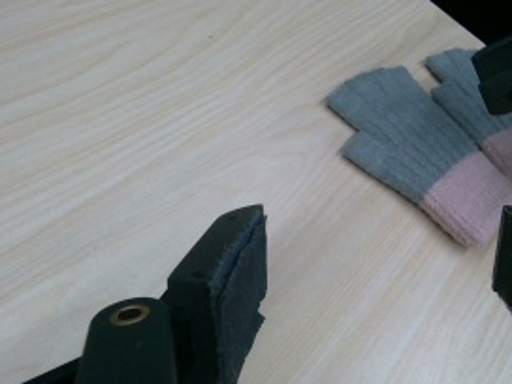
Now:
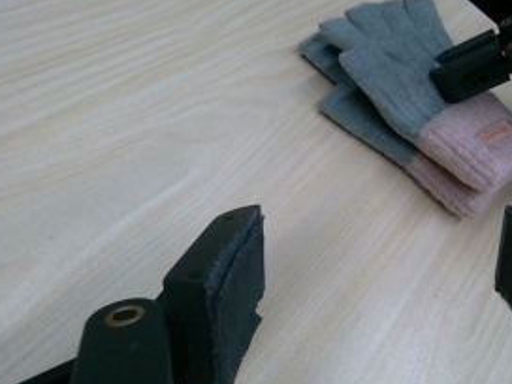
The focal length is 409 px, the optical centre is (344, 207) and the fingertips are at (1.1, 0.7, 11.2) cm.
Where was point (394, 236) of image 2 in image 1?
[409, 266]
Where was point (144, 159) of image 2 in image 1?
[199, 209]
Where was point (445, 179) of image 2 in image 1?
[453, 214]
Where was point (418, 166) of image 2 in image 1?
[430, 203]
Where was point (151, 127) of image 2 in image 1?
[203, 181]
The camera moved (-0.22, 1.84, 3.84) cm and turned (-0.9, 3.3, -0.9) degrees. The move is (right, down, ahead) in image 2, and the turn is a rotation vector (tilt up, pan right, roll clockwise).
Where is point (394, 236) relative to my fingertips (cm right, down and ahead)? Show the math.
Match in image 1: (409, 266)
Lens distortion: small
With the camera's turn undone = (409, 266) rotated by (0.9, -3.3, 0.9) degrees = (384, 260)
Shift in y = 260 - 236 = 24 px
Pixels from centre = 260 - 207 = 53 px
Depth = (focal length * move down - pixels from centre * move ahead) / shift = (409 * 1.84 - 53 * 3.84) / 24 = (752.56 - 203.52) / 24 = 549.04 / 24 = 22.9 cm
Right of the camera = (x - centre x) * depth / focal length = (394 - 344) * 22.9 / 409 = 2.8 cm
Down from the camera = (y - centre y) * depth / focal length = (236 - 207) * 22.9 / 409 = 1.6 cm
From the fingertips = (right, down, depth) - fingertips = (2.8, 1.6, 22.9) - (1.1, 0.7, 11.2) = (1.7, 0.9, 11.7) cm
If I closed now, would that point be between the fingertips? no
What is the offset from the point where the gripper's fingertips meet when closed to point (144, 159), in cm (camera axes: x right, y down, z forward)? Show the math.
Match in image 1: (199, 209)
Lens distortion: small
With the camera's turn undone = (199, 209) rotated by (0.9, -3.3, 0.9) degrees = (172, 200)
Shift in y = 200 - 159 = 41 px
Pixels from centre = 200 - 207 = -7 px
Depth = (focal length * move down - pixels from centre * move ahead) / shift = (409 * 1.84 - (-7) * 3.84) / 41 = (752.56 - (-26.88)) / 41 = 779.44 / 41 = 19.0 cm
Right of the camera = (x - centre x) * depth / focal length = (144 - 344) * 19.0 / 409 = -9.3 cm
Down from the camera = (y - centre y) * depth / focal length = (159 - 207) * 19.0 / 409 = -2.2 cm
From the fingertips = (right, down, depth) - fingertips = (-9.3, -2.2, 19.0) - (1.1, 0.7, 11.2) = (-10.4, -2.9, 7.8) cm
If I closed now, would that point be between the fingertips? no
